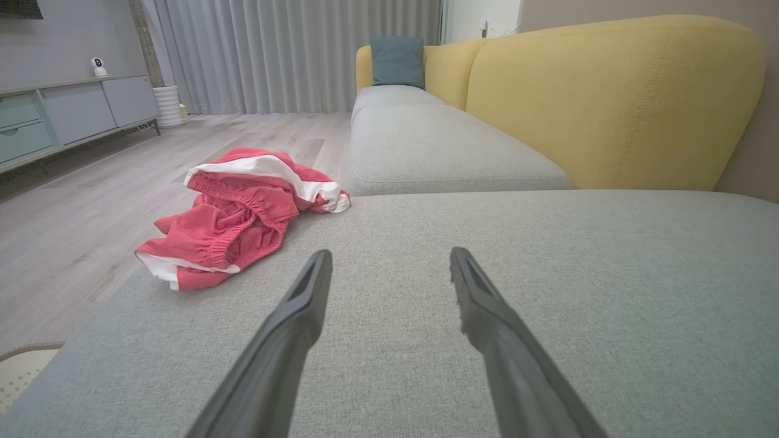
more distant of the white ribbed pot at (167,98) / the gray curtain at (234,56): The gray curtain.
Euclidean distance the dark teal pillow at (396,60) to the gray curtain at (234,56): 196 cm.
